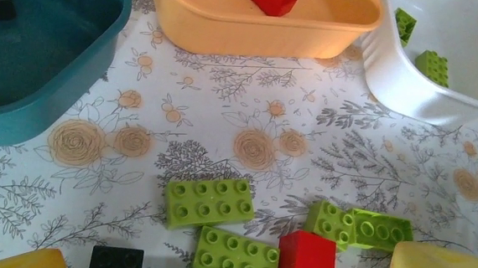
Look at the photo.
From the camera's view, which side of the lime green lego located at (430,63) should I push, left or right, to slide it away from the green brick located at (227,255)? Answer: Left.
Measured horizontally, which is nearer the right border of the photo: the lime green lego located at (430,63) or the green brick located at (227,255)? Answer: The lime green lego.
